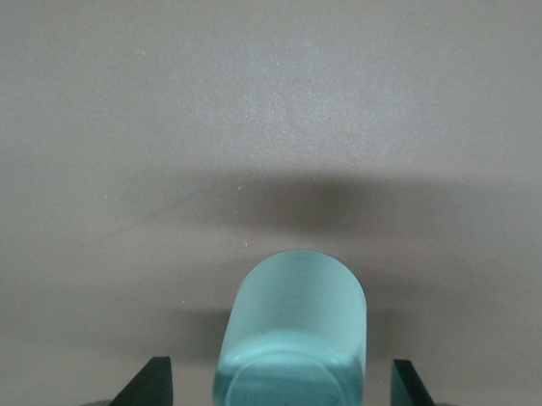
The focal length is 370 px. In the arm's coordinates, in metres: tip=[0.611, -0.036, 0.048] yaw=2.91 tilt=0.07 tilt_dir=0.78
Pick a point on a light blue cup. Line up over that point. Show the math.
Light blue cup: at (289, 375)
Going straight down, the gripper lands at: (285, 368)
Gap right in the picture ≈ 0.005 m
Gap up in the picture ≈ 0.014 m
Picture right, in the arm's axes = (cos(yaw), sin(yaw)) = (cos(2.91), sin(2.91)) = (-0.973, 0.230)
Picture up, in the arm's axes = (-sin(yaw), cos(yaw)) = (-0.230, -0.973)
Move = gap right × picture right + gap up × picture up = 0.005 × (-0.973, 0.230) + 0.014 × (-0.230, -0.973) = (-0.008, -0.012) m
New position = tip + move = (0.611, -0.036) + (-0.008, -0.012) = (0.603, -0.048) m
Distance to move = √((-0.008)² + (-0.012)²) = 0.014 m
Lined up already (within 0.02 m)? 0.014 < 0.02, so yes
